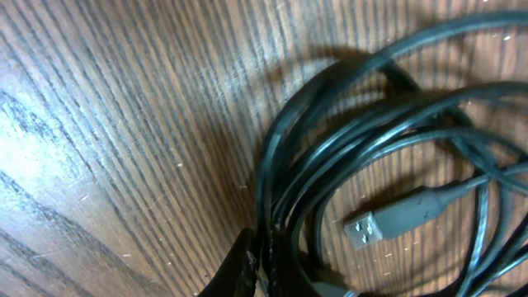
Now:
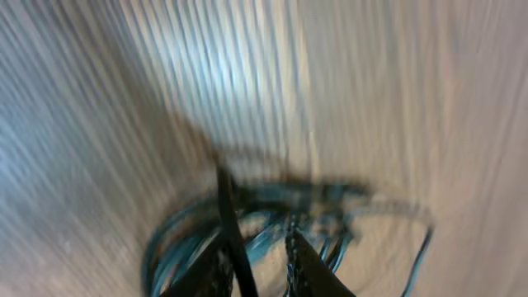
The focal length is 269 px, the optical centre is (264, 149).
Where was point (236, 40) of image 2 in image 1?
out of view
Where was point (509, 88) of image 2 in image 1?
out of view
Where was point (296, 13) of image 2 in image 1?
out of view
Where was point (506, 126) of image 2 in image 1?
out of view
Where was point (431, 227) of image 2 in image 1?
out of view
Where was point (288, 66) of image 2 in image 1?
out of view
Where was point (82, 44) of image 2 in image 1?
out of view
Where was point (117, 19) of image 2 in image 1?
out of view
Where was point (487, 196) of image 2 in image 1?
out of view
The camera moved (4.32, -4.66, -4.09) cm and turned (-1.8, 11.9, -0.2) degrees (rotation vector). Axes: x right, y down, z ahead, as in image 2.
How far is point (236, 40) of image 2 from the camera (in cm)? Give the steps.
In image 1: out of view, so can't triangulate
Estimated depth: about 11.6 cm
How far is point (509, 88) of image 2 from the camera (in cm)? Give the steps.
In image 1: out of view, so can't triangulate
Estimated depth: about 22.4 cm
